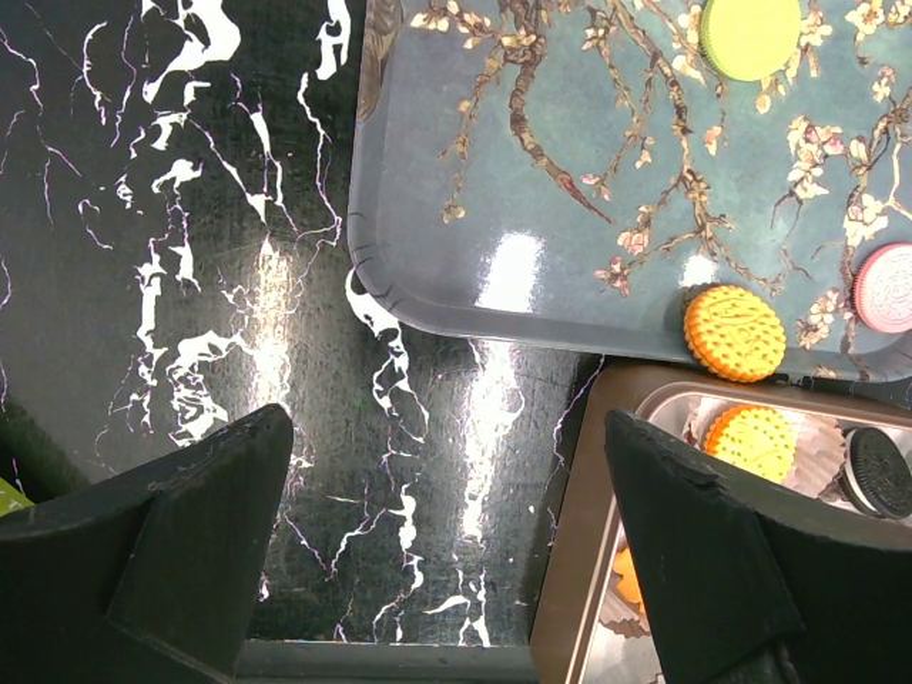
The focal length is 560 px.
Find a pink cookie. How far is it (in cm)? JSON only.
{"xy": [885, 277], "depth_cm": 27.4}
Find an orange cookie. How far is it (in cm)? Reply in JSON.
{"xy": [733, 331], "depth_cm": 25.1}
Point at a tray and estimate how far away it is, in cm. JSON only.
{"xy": [502, 131], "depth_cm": 24.6}
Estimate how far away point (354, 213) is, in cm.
23.2
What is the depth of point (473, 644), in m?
0.30
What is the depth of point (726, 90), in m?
0.25
